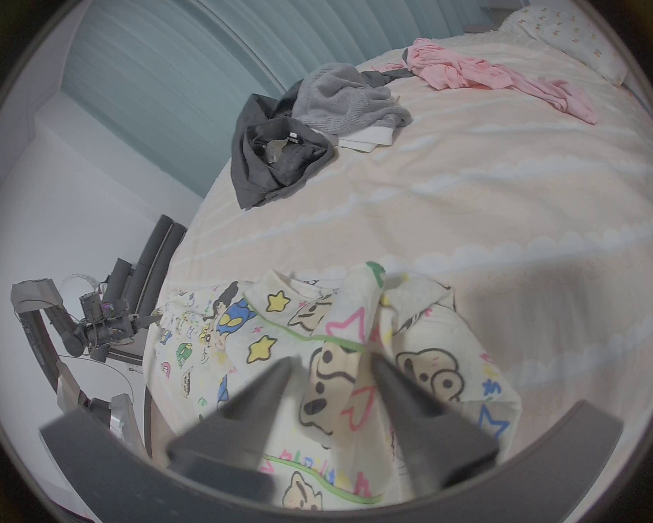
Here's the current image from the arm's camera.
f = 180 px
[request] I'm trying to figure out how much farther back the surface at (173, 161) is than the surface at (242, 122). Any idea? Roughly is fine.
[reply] about 1190 millimetres
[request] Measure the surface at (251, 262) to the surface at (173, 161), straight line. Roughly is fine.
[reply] about 2257 millimetres
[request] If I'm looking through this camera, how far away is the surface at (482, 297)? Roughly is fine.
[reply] about 91 millimetres
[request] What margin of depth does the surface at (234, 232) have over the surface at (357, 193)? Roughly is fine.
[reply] about 138 millimetres
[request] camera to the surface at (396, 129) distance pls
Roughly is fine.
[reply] about 209 millimetres
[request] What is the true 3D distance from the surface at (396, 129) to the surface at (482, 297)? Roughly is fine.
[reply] about 237 millimetres
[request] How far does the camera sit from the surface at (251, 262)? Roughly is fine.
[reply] about 244 millimetres
